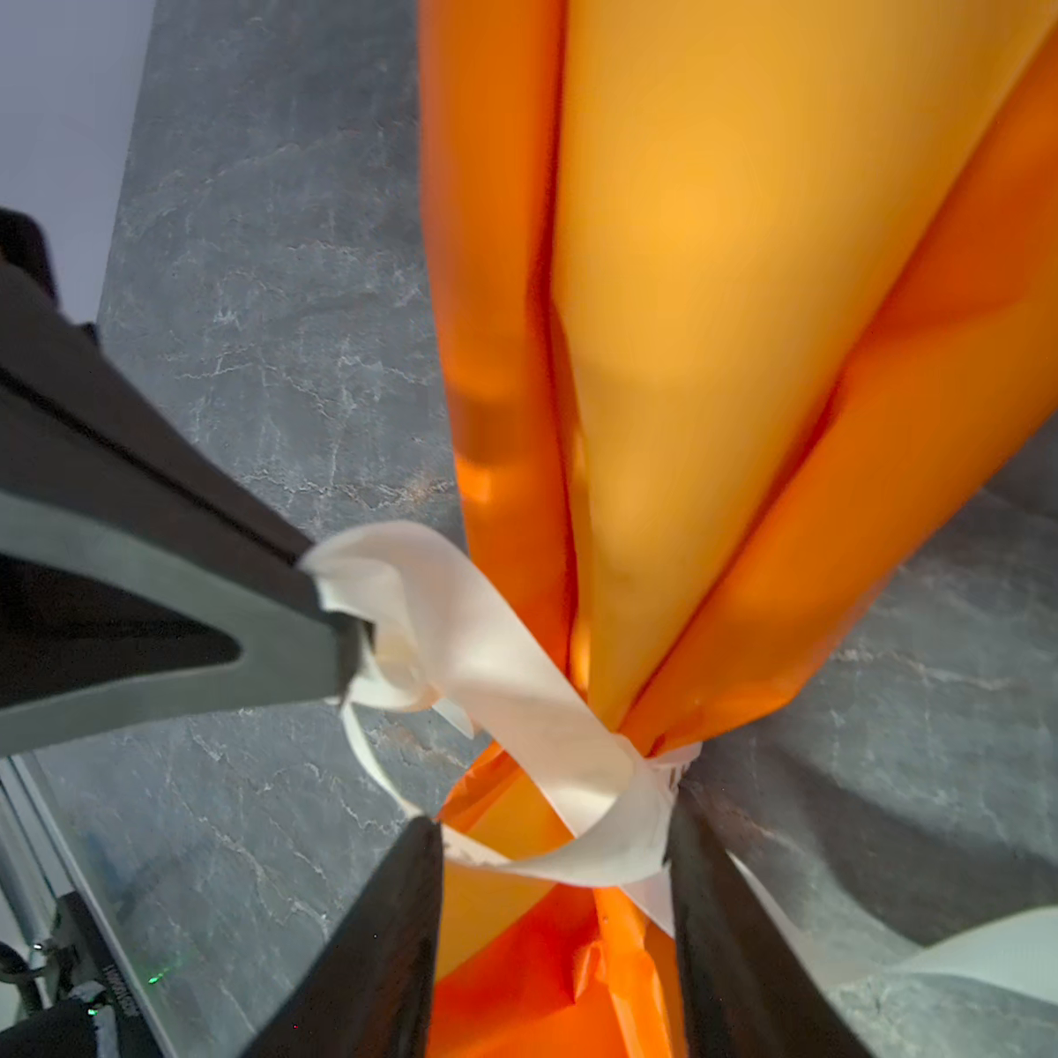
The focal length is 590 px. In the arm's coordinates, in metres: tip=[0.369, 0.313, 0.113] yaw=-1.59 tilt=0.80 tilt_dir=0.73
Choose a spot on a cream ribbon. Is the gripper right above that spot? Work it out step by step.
Cream ribbon: pixel (504, 658)
Where the gripper would land: (684, 756)
Gap right in the picture: about -0.007 m
Gap up in the picture: about 0.028 m
Picture right, in the arm's axes = (cos(yaw), sin(yaw)) = (cos(-1.59), sin(-1.59)) = (-0.019, -1.000)
Picture up, in the arm's axes = (-sin(yaw), cos(yaw)) = (1.000, -0.019)
Move = gap right * picture right + gap up * picture up = -0.007 * (-0.019, -1.000) + 0.028 * (1.000, -0.019) = (0.028, 0.006) m
Target = tip + move = (0.369, 0.313) + (0.028, 0.006) = (0.397, 0.319) m
Length of the move = sqrt(0.028^2 + 0.006^2) = 0.029 m
Lined up (within 0.02 m)? 0.029 >= 0.02, so no
